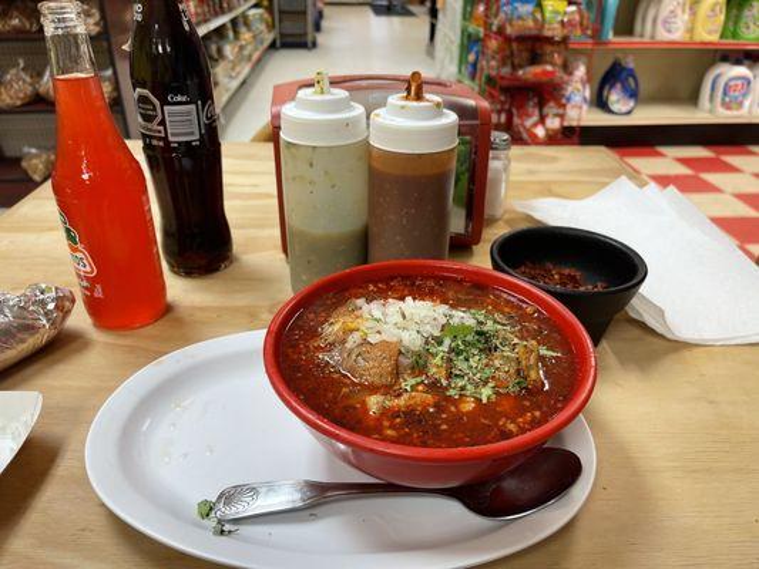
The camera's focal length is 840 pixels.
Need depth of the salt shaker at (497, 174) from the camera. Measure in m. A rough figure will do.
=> ~0.73 m
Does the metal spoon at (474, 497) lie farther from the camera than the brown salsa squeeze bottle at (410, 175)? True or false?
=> false
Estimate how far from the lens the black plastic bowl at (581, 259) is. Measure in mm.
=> ~621 mm
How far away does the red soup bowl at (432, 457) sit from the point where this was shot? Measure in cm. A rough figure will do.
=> ~41 cm
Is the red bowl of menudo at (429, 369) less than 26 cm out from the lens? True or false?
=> false
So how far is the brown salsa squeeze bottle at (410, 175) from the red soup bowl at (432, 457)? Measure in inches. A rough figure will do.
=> ~9 in
